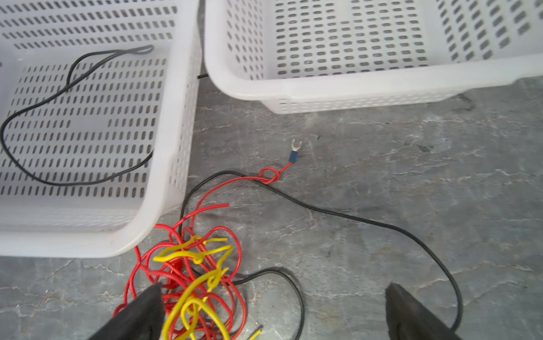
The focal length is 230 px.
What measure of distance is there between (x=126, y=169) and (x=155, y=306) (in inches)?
8.39

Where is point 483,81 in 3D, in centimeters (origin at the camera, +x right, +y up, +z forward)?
(13.3, 5.2, 14.2)

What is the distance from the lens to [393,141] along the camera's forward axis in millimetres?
243

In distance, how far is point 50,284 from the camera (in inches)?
9.91

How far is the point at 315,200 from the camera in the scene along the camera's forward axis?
239 millimetres

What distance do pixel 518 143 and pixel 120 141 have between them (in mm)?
430

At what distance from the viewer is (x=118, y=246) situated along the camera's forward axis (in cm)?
14.2

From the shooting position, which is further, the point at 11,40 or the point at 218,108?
the point at 11,40

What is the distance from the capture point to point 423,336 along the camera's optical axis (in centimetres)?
6.7

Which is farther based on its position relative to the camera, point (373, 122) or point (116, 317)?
point (373, 122)

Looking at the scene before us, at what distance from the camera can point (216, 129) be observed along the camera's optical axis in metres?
0.27

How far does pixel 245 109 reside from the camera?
272 mm

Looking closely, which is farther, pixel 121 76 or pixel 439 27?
pixel 121 76

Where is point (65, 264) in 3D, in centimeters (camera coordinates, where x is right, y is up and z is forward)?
(-22.4, -9.6, 25.5)

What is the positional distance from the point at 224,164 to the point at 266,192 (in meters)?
0.06

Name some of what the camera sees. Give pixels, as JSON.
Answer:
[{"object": "thin black wire", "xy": [353, 218]}]

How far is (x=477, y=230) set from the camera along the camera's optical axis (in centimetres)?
21.5

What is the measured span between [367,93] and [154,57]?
27.6 cm
